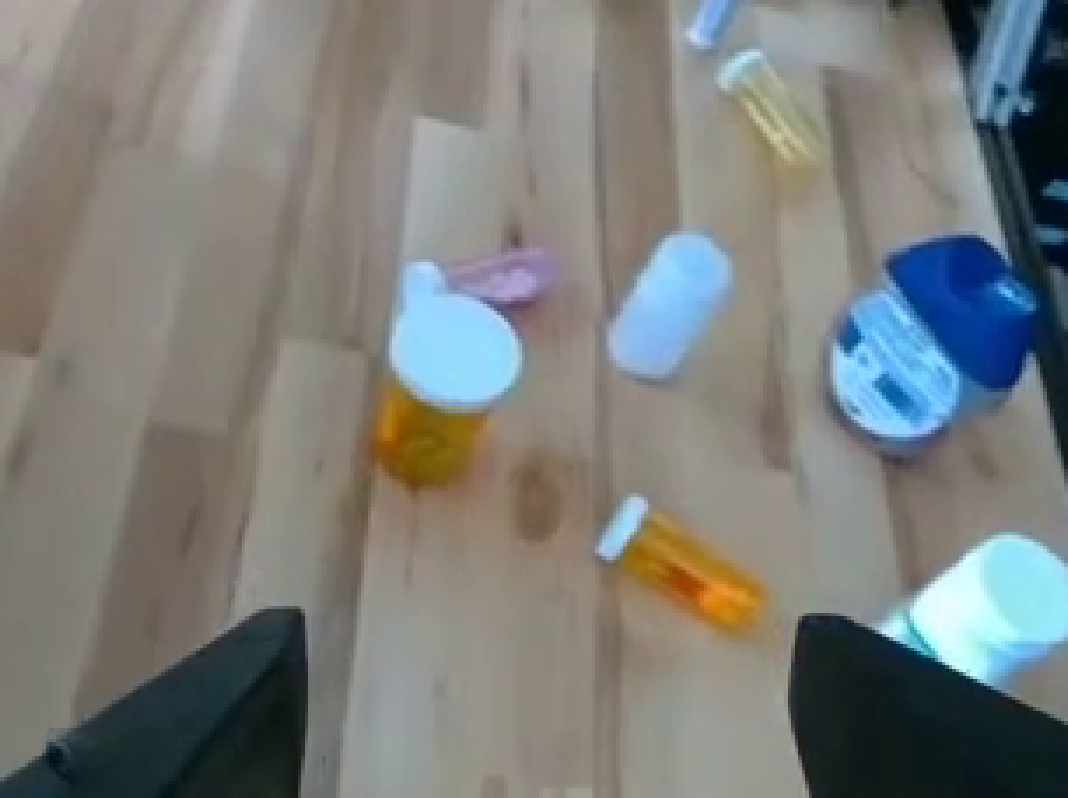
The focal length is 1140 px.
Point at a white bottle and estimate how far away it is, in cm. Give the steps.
Location: (996, 614)
Opposite edges: (949, 568), (1025, 664)
Apparent span = sqrt((1025 - 949)**2 + (664 - 568)**2) = 122 px
Actual span ~ 3.9 cm
Distance = focal length * actual span / apparent span = 1140 * 3.9 / 122 = 36.4 cm
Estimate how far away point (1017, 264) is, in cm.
59.5
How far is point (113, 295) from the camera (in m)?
0.45
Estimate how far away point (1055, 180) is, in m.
0.80
